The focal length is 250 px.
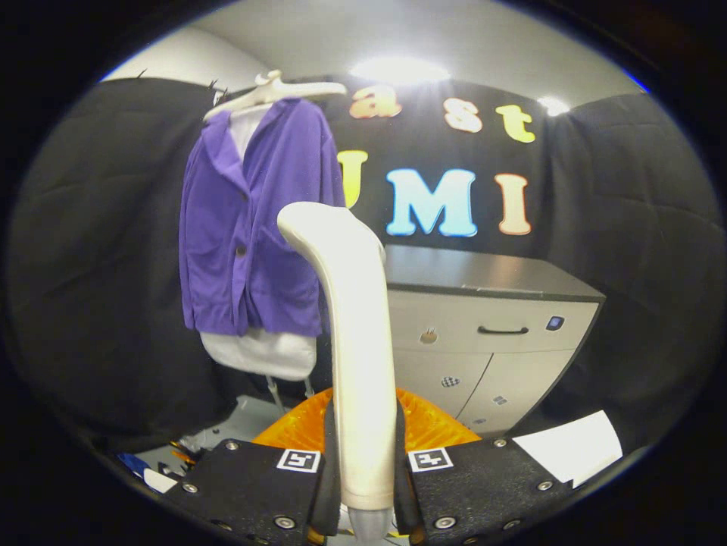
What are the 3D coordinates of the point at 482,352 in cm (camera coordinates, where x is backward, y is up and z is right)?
(-44.5, -18.4, 24.6)

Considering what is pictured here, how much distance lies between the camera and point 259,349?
0.487 m

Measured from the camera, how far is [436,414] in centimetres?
9.1

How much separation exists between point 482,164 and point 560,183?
1.331 feet

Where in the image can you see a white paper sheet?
(572, 448)

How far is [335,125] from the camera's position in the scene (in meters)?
0.848

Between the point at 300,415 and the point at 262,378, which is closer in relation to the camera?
the point at 300,415

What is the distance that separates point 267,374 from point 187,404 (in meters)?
0.877

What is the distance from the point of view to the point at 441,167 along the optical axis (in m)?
0.853

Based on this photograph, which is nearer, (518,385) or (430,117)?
(518,385)

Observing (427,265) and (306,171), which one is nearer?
(306,171)

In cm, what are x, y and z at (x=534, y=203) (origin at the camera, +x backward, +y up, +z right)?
(-84.8, 35.3, 73.4)

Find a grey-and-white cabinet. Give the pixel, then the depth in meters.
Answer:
(485, 333), 0.425 meters

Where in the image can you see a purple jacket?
(251, 227)

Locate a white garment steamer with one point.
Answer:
[357, 333]

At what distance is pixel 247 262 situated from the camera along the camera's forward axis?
0.431 metres

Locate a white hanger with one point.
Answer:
(273, 89)

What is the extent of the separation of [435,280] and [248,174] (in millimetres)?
434

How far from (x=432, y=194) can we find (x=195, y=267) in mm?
821

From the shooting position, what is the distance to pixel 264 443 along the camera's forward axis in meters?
0.068

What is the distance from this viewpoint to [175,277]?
33.07 inches

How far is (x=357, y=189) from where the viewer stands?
2.910 ft
